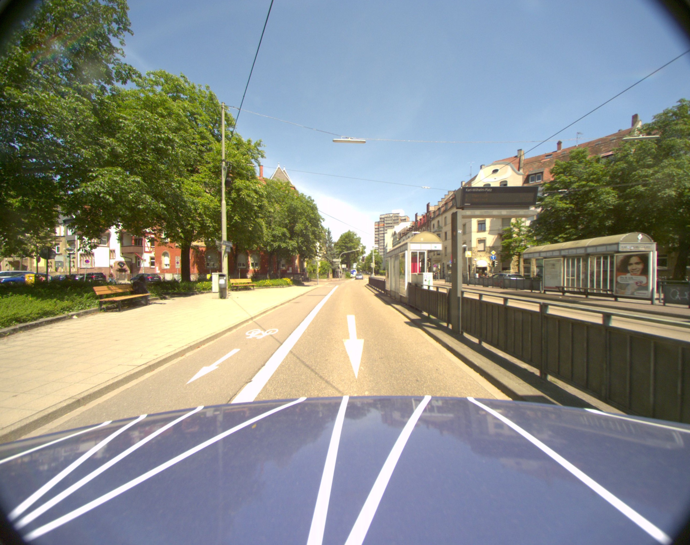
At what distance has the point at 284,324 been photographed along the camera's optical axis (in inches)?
306

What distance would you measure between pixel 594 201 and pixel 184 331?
29.0 metres

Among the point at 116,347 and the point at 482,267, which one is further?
the point at 482,267

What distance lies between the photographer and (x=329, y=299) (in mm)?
14771

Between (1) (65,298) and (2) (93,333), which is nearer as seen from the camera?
(2) (93,333)

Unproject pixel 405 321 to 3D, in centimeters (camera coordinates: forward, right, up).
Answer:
(778, 191, -147)

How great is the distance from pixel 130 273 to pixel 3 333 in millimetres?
52284

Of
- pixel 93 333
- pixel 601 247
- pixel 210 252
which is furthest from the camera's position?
pixel 210 252

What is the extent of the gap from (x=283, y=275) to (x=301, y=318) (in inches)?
1376

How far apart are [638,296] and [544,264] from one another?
501 cm

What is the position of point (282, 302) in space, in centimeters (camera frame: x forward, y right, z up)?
(1296, -342, -144)

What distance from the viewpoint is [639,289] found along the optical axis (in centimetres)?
994

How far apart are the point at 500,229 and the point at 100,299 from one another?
4816cm

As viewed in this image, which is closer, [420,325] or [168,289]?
[420,325]

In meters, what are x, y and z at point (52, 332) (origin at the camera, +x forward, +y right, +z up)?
(5.80, -7.04, -1.37)

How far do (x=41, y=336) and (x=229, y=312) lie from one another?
4.61 meters

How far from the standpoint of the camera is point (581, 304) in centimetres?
1054

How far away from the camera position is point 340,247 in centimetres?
6704

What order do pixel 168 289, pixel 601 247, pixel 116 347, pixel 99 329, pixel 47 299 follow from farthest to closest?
pixel 168 289, pixel 601 247, pixel 47 299, pixel 99 329, pixel 116 347

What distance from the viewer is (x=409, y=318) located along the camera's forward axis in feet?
26.4

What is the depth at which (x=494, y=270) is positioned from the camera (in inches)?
1636

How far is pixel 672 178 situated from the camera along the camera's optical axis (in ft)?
48.9

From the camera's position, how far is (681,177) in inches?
562
